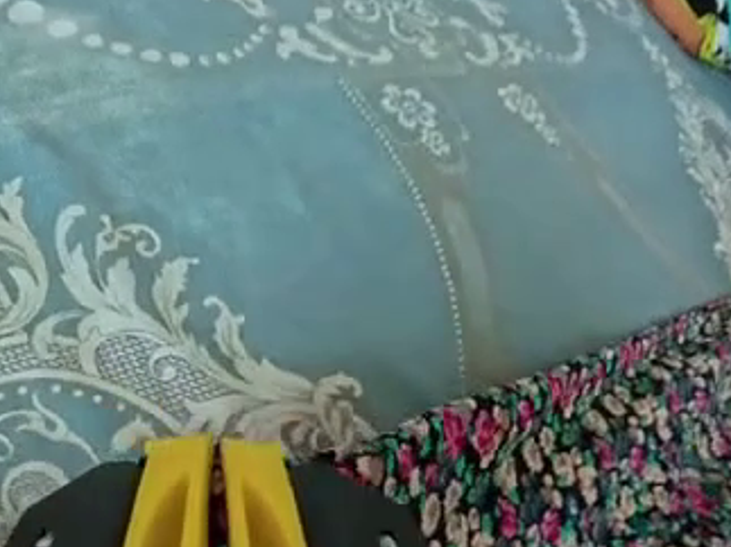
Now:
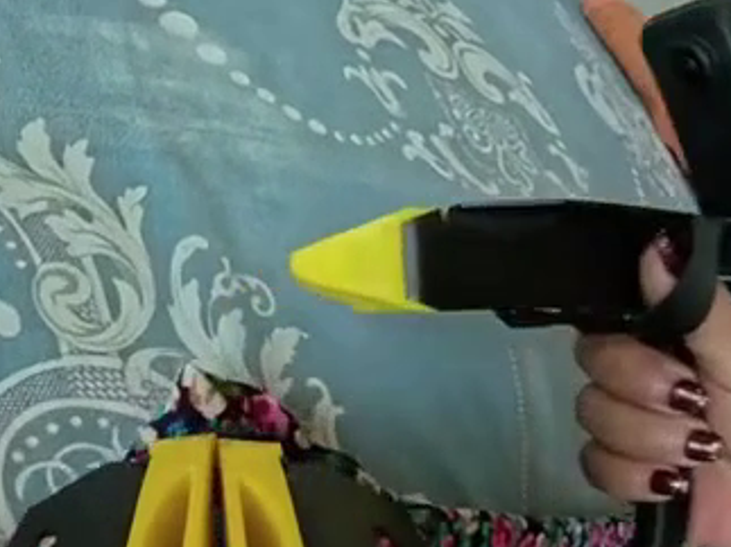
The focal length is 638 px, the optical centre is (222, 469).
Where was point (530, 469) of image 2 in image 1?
[464, 328]
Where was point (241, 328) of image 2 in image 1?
[129, 274]
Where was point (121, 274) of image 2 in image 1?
[13, 262]
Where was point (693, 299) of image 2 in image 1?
moved
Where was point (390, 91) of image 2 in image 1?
out of view
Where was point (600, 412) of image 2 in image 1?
moved
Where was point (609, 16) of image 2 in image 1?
out of view
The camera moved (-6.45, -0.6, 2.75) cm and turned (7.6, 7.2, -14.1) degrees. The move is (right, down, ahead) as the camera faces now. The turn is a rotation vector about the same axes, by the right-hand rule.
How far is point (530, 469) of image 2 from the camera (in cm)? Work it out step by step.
In image 1: (464, 328)
Lens distortion: too large to triangulate
Depth: about 30.8 cm
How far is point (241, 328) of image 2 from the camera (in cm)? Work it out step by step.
In image 1: (129, 274)
Lens distortion: small
Corrected for the turn = (129, 274) rotated by (-7.6, -7.2, 14.1) degrees = (91, 333)
Shift in x = 91 - 241 = -150 px
Pixels from centre = 91 - 222 = -131 px
Depth = (focal length * move right - pixels from centre * move ahead) / shift = (638 * (-6.45) - (-131) * 2.75) / (-150) = (-4115.1 - (-360.25)) / (-150) = -3754.85 / (-150) = 25.0 cm
